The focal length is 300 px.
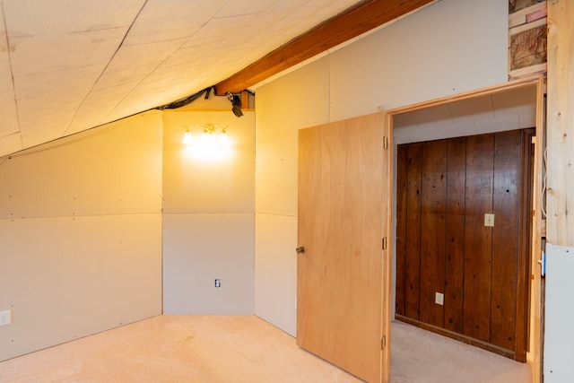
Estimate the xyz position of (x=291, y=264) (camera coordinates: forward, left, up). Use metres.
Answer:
(2.92, -0.04, -0.70)

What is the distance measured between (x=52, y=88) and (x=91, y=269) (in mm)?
2267

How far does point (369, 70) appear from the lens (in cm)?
225

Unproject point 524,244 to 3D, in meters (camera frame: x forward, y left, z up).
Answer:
(2.55, -2.00, -0.45)

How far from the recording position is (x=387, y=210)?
211cm

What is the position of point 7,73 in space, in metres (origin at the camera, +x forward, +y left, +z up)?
(0.91, 0.84, 0.36)

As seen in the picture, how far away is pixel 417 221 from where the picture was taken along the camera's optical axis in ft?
10.6

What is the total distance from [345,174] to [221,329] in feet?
6.61

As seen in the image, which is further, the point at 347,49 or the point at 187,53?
the point at 347,49

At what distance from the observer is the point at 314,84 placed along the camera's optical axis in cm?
268

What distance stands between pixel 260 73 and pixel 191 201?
5.17ft

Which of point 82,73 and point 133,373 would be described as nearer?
point 82,73

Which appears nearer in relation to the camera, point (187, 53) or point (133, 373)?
point (187, 53)

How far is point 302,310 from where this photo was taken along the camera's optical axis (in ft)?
8.71

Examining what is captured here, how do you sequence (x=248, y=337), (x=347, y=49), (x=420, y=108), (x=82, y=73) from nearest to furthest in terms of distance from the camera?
1. (x=82, y=73)
2. (x=420, y=108)
3. (x=347, y=49)
4. (x=248, y=337)

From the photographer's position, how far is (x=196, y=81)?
8.34ft

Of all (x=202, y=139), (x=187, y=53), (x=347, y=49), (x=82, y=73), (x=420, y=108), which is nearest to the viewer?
(x=82, y=73)

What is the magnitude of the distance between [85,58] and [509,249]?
3220 mm

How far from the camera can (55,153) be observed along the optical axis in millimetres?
2709

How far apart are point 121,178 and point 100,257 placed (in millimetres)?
807

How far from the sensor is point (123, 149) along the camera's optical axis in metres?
3.12

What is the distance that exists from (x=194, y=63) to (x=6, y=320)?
2.60 meters

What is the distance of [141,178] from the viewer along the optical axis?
3246mm
